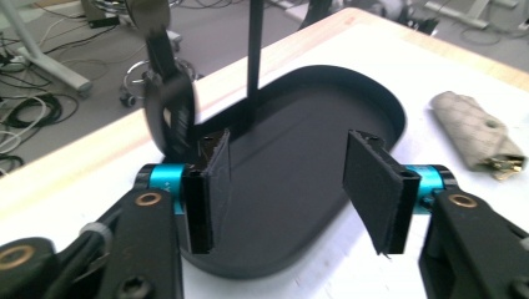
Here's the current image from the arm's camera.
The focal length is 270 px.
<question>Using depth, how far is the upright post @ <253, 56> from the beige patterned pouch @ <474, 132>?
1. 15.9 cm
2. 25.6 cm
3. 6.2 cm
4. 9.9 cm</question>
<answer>2.</answer>
